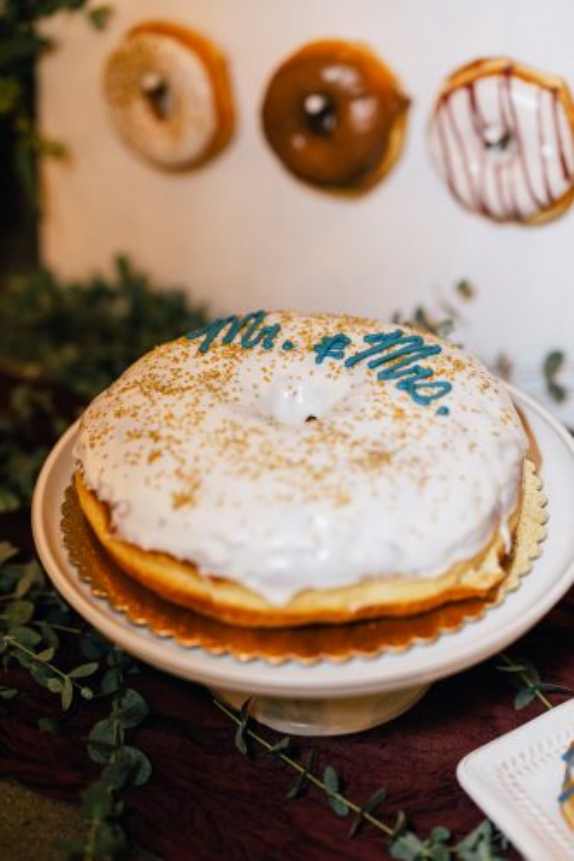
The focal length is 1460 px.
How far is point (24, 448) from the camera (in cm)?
106.7
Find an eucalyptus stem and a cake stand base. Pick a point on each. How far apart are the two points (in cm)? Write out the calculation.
Eucalyptus stem: at (307, 774), depth ~ 77.0 cm
Cake stand base: at (324, 710), depth ~ 78.3 cm
Offset in the image plane ~ 3.3 cm
Depth offset = 78.3 - 77.0 = 1.3 cm
Distance = sqrt(offset in the image plane**2 + depth offset**2) = sqrt(3.3**2 + 1.3**2) = 3.5 cm
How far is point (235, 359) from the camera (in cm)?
81.9
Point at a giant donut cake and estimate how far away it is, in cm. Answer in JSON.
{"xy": [305, 470], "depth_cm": 72.1}
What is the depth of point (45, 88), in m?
1.245
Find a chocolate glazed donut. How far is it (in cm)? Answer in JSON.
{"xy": [335, 116], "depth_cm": 101.4}
